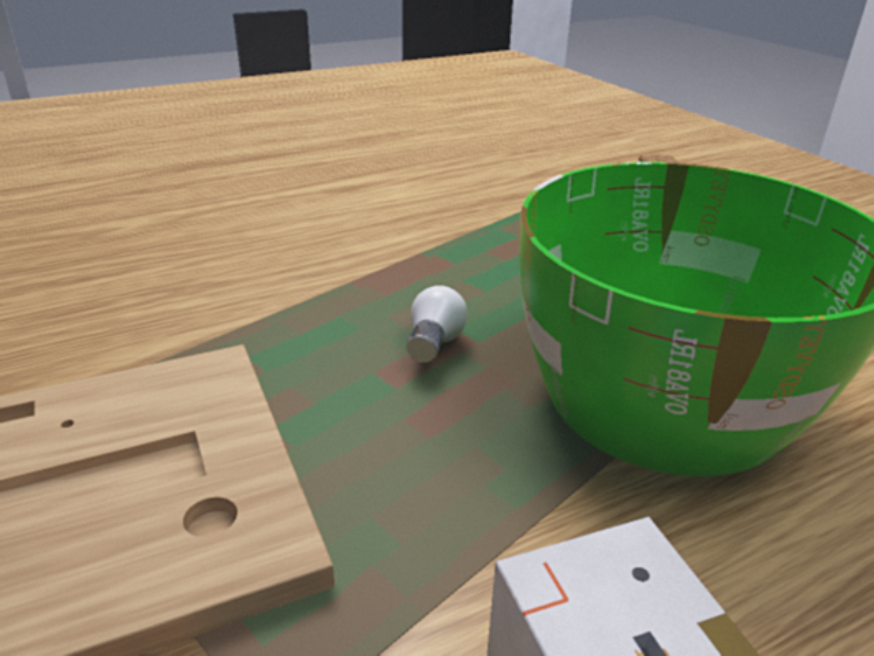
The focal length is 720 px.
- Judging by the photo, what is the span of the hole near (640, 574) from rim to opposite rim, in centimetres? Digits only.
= 0.5
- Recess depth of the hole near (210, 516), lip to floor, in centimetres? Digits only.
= 0.8
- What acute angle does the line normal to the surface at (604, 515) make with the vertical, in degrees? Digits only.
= 0
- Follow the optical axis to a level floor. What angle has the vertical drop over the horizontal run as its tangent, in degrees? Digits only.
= 32
